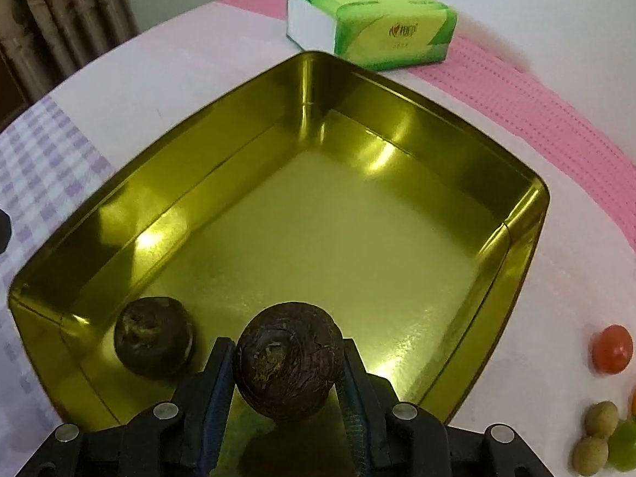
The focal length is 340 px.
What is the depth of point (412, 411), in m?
0.076
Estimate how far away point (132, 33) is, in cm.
84.4
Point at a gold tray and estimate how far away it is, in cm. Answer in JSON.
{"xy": [325, 184], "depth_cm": 19.8}
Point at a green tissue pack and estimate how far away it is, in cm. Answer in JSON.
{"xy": [374, 24], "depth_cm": 21.0}
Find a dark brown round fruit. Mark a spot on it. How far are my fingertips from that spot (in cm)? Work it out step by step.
Where the fingertips would meet: at (285, 352), depth ≈ 12.9 cm
Dark brown round fruit: at (289, 349), depth ≈ 10.2 cm
Ahead = object depth - fingertip depth = 10.2 - 12.9 = -2.7 cm
Right of the fingertips ≈ 0.1 cm
Down from the fingertips ≈ -0.9 cm
Total distance = sqrt(ahead^2 + right^2 + down^2) = sqrt((-2.7)^2 + 0.1^2 + (-0.9)^2) = 2.8 cm
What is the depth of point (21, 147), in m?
0.246
